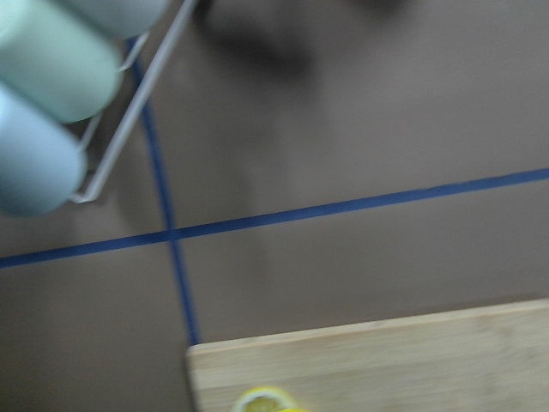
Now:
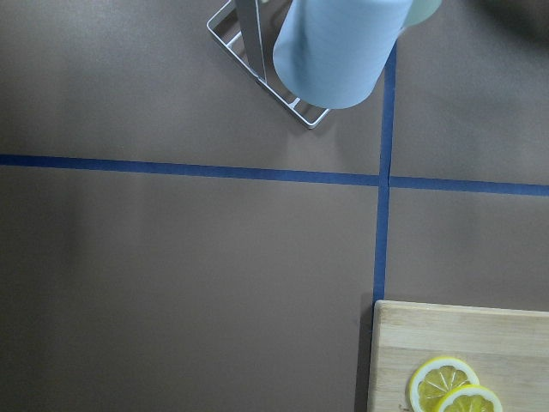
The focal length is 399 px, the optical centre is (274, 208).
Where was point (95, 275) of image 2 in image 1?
out of view
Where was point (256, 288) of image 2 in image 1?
[85, 358]
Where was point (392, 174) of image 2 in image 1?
[180, 226]
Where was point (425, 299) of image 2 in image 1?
[237, 336]
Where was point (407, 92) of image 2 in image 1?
[173, 143]
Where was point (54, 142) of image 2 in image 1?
out of view
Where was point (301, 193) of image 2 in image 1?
[101, 264]
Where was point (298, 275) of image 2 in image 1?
[119, 339]
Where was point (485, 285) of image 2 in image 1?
[289, 311]
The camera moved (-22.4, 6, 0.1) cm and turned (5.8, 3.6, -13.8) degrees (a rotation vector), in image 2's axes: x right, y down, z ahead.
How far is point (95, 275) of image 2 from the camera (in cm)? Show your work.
Match in image 1: out of view, so can't triangulate
Depth ≈ 36.0 cm
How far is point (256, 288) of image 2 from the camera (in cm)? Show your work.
Match in image 1: (85, 358)
Lens distortion: small
Corrected for the turn = (85, 358) rotated by (-5.8, -3.6, 13.8) degrees = (7, 355)
Disparity in x = 7 − 256 = -249 px
Pixels from centre = 7 − 274 = -267 px
Depth = (focal length × move right − pixels from centre × move ahead) ÷ disparity = (399 × (-22.4) − (-267) × 0.1) ÷ (-249) = (-8937.6 − (-26.7)) ÷ (-249) = -8910.9 ÷ (-249) = 35.8 cm
